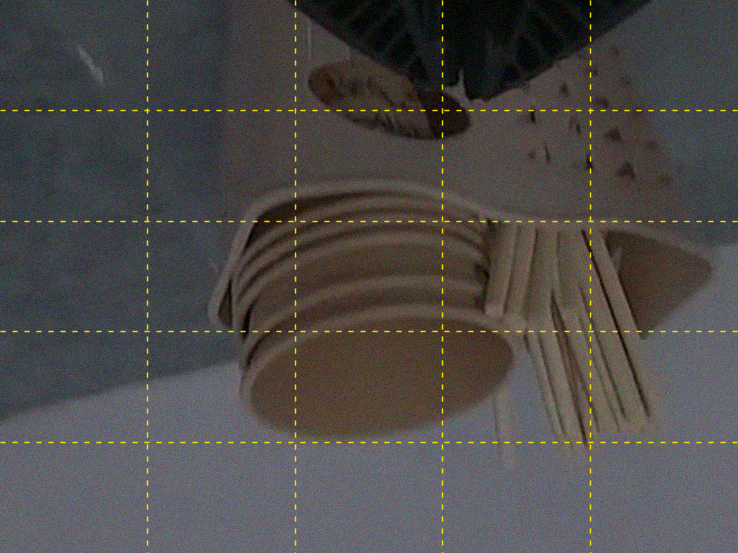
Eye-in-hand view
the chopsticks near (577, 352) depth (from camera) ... 0.282 metres
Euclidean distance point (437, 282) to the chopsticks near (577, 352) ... 0.089 metres
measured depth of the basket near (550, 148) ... 0.264 metres
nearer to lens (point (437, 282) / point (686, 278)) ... Point (437, 282)
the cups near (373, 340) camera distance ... 0.271 metres
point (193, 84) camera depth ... 0.398 metres
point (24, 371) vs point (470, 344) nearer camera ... Point (470, 344)
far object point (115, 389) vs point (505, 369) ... Point (115, 389)
